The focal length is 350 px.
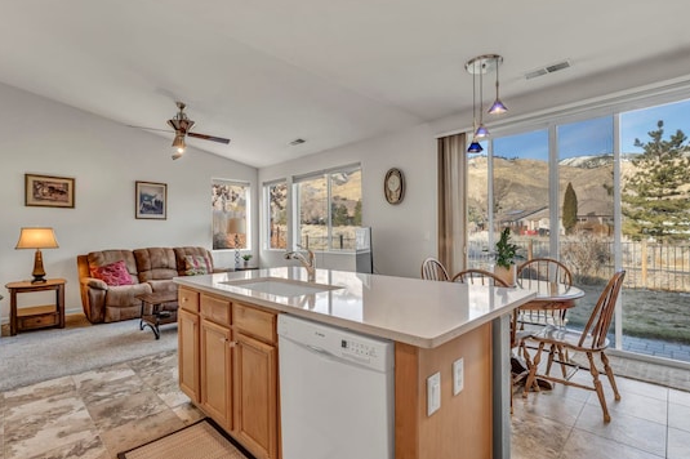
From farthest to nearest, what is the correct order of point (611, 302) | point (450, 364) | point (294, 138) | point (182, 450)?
point (294, 138)
point (611, 302)
point (182, 450)
point (450, 364)

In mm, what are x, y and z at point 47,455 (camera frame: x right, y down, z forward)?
(-1668, 1266, 1897)

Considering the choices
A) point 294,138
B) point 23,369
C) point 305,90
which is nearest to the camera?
point 23,369

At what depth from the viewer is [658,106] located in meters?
3.18

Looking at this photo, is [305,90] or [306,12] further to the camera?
[305,90]

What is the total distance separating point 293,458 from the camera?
4.95 ft

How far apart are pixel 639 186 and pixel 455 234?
174 cm

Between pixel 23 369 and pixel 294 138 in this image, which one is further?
pixel 294 138

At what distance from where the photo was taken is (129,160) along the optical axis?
585cm

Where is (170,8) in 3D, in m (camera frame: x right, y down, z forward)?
(-1.42, -1.79, 2.86)

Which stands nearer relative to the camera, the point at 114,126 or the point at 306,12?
the point at 306,12

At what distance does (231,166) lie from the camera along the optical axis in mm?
7110

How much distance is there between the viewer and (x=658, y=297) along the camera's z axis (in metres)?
3.23

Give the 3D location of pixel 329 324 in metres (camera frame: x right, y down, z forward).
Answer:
(-0.06, 0.37, 1.34)

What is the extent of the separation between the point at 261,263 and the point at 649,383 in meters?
6.41

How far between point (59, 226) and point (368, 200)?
15.3ft

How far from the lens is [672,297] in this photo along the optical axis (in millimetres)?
3153

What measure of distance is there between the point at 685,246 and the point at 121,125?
738 cm

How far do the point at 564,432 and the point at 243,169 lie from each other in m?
6.68

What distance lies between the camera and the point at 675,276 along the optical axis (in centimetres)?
312

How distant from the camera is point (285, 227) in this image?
6.96 metres

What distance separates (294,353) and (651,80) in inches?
146

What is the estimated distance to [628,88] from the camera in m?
3.18
